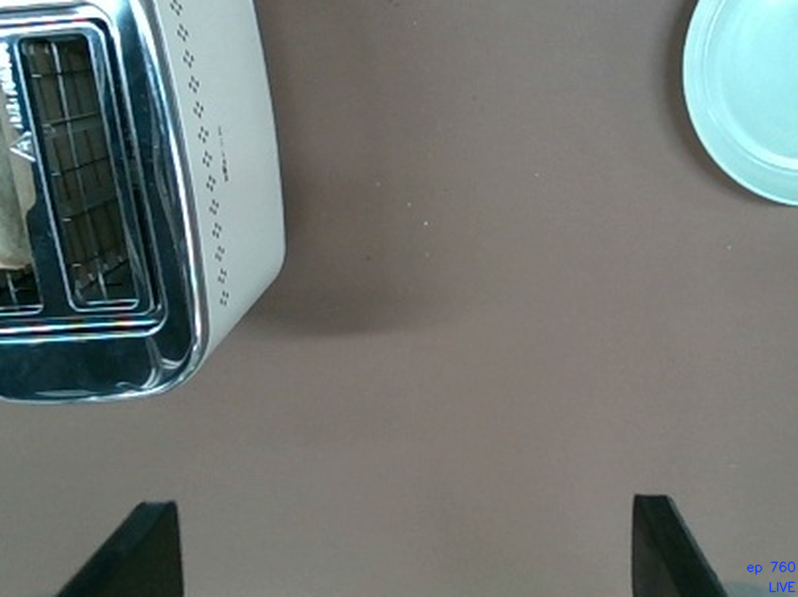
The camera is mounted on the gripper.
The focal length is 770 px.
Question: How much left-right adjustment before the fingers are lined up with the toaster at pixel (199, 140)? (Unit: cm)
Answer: 12.7 left

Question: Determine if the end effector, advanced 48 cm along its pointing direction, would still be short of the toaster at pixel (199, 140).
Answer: no

